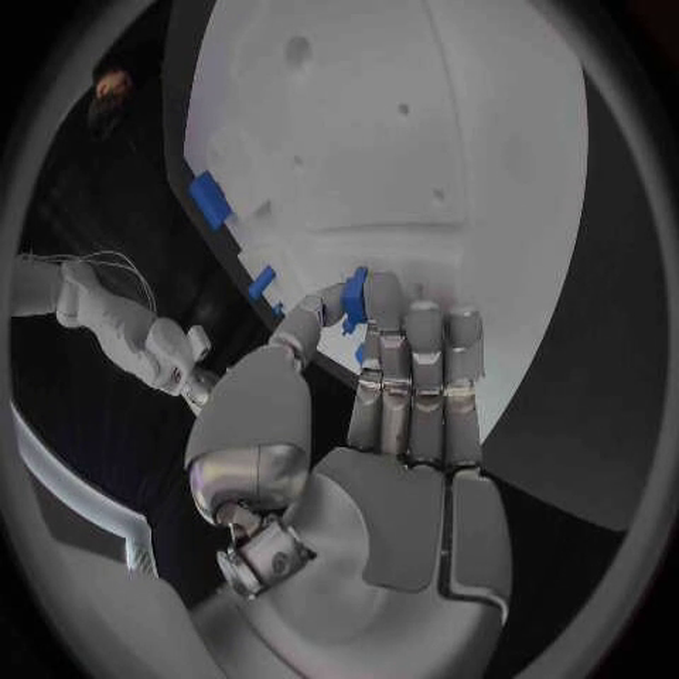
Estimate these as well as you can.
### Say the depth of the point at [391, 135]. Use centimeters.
6.1 cm

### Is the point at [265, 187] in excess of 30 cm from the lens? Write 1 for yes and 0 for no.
0

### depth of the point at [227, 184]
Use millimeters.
157 mm

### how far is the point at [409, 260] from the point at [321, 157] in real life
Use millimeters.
67 mm

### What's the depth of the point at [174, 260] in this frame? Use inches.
28.3 in

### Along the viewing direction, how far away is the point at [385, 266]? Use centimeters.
11.5 cm

